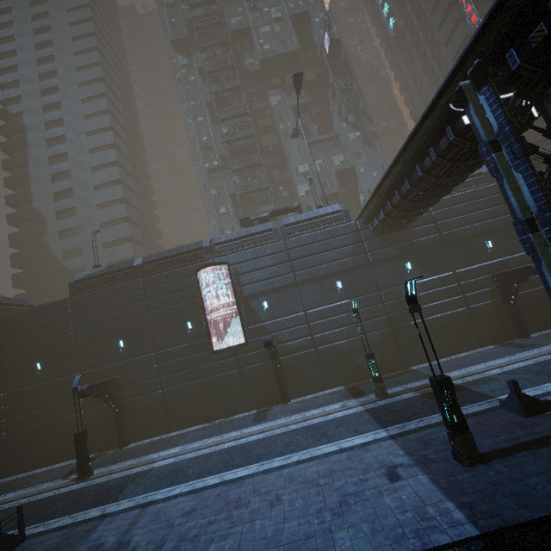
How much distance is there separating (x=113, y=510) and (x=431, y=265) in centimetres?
2398

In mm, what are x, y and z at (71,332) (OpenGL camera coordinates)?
(-16270, -4556, -21922)

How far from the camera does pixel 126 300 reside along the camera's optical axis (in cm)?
2200

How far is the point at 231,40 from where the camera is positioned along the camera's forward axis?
1642 inches

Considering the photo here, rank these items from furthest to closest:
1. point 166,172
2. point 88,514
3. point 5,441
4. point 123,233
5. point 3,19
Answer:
1. point 166,172
2. point 3,19
3. point 123,233
4. point 5,441
5. point 88,514

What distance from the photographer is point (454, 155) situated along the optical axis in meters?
11.8

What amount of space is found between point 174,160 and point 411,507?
8295cm

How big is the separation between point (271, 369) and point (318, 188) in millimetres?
26792

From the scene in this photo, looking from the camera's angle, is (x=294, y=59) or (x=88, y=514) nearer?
(x=88, y=514)

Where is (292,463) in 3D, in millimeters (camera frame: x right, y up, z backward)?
(670, -7511, -11000)

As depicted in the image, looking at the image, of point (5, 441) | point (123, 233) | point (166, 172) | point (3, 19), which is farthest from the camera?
point (166, 172)

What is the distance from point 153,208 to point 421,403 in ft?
169

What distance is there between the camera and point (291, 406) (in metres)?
18.6

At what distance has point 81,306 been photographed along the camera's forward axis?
869 inches

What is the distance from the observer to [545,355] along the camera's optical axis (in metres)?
15.4

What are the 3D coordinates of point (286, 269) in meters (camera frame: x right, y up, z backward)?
(0.86, 0.45, -21.92)

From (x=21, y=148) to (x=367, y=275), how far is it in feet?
175

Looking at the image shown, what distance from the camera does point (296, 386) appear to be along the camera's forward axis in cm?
2052

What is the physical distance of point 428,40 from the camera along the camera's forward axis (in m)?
45.7

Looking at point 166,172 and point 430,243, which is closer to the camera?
point 430,243

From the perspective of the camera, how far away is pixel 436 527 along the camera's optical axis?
20.8 feet

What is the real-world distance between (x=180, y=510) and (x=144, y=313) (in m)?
14.9

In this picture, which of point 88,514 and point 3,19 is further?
point 3,19
